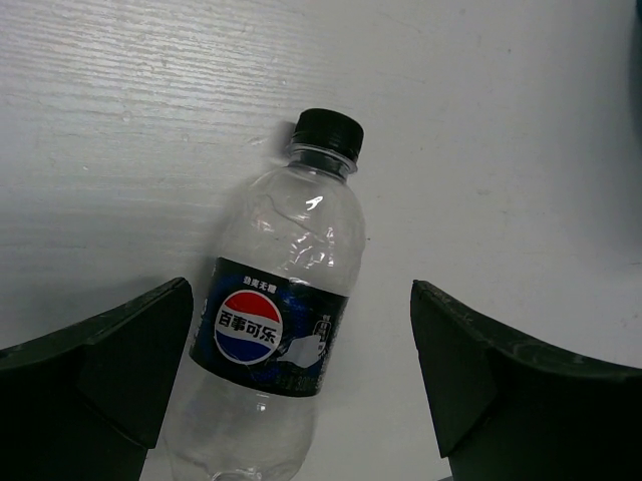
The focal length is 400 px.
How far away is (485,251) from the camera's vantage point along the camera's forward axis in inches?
9.97

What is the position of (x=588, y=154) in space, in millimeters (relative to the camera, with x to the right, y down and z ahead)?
(195, -64, 277)

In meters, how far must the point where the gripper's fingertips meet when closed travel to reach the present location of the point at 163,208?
0.069

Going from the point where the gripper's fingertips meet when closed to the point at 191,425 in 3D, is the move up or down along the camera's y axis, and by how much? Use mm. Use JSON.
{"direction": "down", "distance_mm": 51}

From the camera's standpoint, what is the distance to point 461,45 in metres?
0.213

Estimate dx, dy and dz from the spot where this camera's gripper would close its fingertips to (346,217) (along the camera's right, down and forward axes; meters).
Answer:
(0.018, -0.027, 0.007)

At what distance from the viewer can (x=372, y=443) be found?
0.812 feet

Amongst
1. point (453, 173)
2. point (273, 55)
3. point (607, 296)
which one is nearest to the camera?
point (273, 55)

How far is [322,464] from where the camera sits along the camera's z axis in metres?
0.234

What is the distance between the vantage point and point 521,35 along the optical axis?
0.228m

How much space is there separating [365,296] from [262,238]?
95mm

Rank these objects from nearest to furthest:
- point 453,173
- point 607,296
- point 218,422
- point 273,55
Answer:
point 218,422 < point 273,55 < point 453,173 < point 607,296

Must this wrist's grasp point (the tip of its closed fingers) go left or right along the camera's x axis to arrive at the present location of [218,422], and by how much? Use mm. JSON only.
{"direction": "left", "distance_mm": 29}

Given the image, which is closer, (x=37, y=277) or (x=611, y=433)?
(x=611, y=433)

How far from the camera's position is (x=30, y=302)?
0.503 feet

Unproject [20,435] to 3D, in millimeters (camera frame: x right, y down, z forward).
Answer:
(-49, 32, 65)

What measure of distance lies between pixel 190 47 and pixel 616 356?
419 millimetres

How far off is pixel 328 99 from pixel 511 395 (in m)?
0.154

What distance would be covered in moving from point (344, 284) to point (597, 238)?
257 millimetres

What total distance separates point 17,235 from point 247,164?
9.3cm

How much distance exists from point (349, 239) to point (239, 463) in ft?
0.299

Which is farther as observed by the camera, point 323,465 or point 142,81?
point 323,465

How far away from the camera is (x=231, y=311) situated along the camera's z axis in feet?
0.468

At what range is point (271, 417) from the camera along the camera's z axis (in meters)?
0.141

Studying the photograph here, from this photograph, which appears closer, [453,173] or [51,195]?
[51,195]

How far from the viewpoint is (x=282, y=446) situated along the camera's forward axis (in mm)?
144

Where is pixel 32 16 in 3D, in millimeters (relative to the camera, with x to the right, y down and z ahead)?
(-98, -79, 136)
